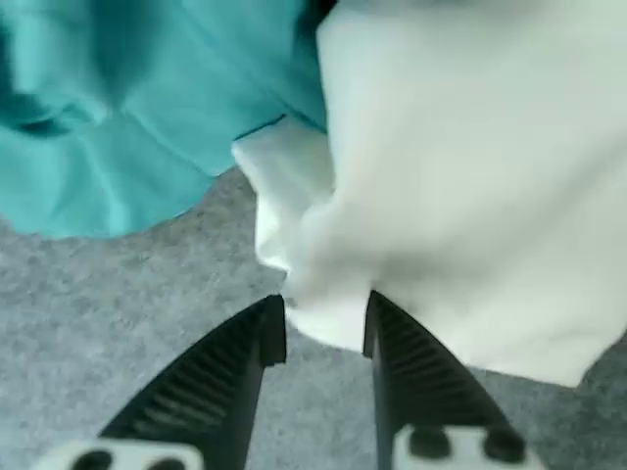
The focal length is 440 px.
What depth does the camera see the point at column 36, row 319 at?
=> About 19.0 centimetres
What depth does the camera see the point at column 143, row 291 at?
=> About 18.3 centimetres
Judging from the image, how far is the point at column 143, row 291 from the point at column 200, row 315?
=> About 2.5 centimetres
